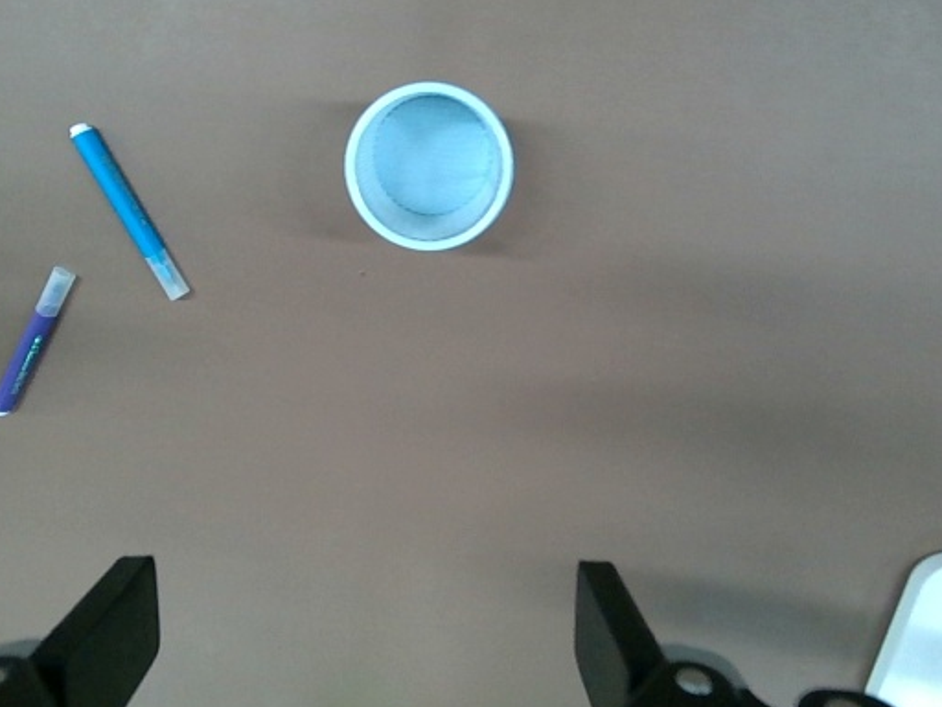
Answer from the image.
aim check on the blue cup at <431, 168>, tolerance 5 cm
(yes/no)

no

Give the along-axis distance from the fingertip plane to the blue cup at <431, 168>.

around 13.0 in

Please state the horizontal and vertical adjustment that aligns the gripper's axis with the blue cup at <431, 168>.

right: 0.8 in and up: 4.9 in

